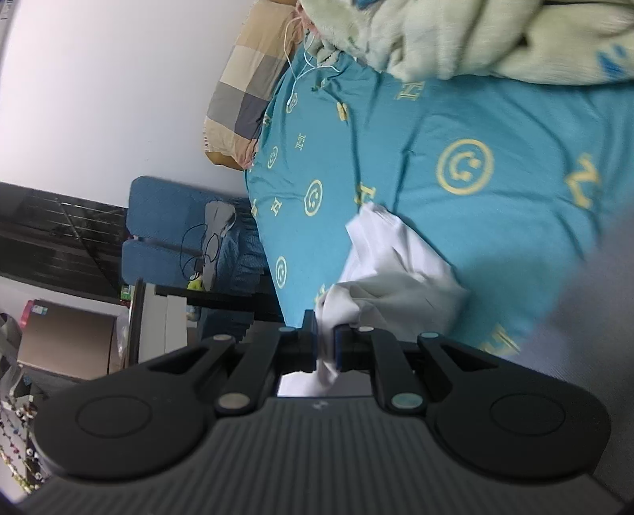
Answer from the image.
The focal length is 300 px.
deeper of point <141, 196> and point <281, 135> - Point <141, 196>
point <347, 24> camera range - 35 cm
point <269, 34> z distance from camera - 87 cm
point <340, 236> camera depth - 50 cm
point <517, 463> distance from lens - 3 cm
